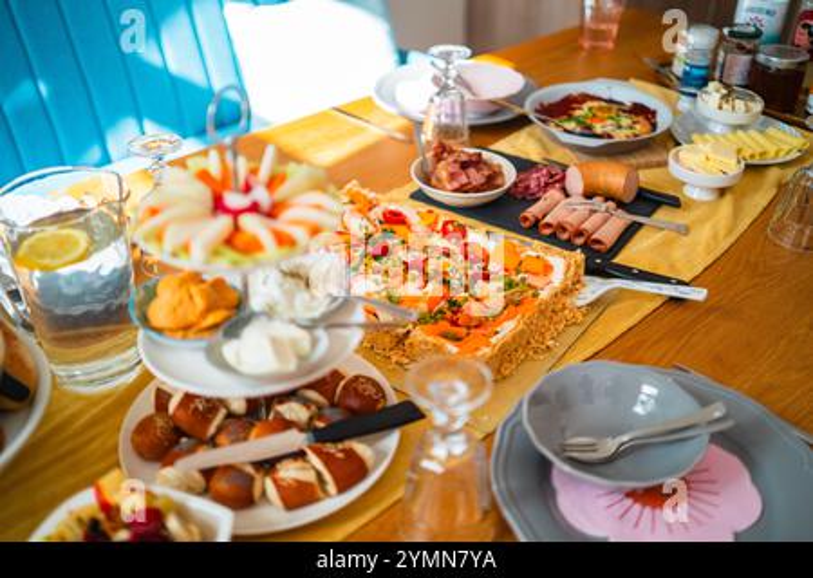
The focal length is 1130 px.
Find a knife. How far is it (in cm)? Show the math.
Location: (304, 438)
Edge pixels: (176, 466), (421, 412)
Apparent size = √((421 − 176)² + (466 − 412)²) = 251 px
Actual size ≈ 21.4 cm
Depth = focal length × actual size ÷ apparent size = 1130 × 21.4 ÷ 251 = 96.3 cm
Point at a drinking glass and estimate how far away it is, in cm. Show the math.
Location: (448, 456)
Edge pixels: (445, 539), (450, 358)
Apparent size = √((450 − 445)² + (539 − 358)²) = 181 px
Actual size ≈ 15.1 cm
Depth = focal length × actual size ÷ apparent size = 1130 × 15.1 ÷ 181 = 94.3 cm
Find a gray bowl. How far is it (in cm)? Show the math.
Location: (611, 416)
Edge pixels: (526, 398), (707, 445)
Apparent size = √((707 − 526)² + (445 − 398)²) = 187 px
Actual size ≈ 16.9 cm
Depth = focal length × actual size ÷ apparent size = 1130 × 16.9 ÷ 187 = 102.1 cm
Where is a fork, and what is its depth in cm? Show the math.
Location: (653, 439)
Edge pixels: (566, 456), (732, 423)
Apparent size = √((732 − 566)² + (456 − 423)²) = 169 px
Actual size ≈ 14.8 cm
Depth = focal length × actual size ÷ apparent size = 1130 × 14.8 ÷ 169 = 99.0 cm
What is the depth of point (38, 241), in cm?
102.3
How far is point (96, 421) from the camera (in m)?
1.075
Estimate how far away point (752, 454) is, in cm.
101.1
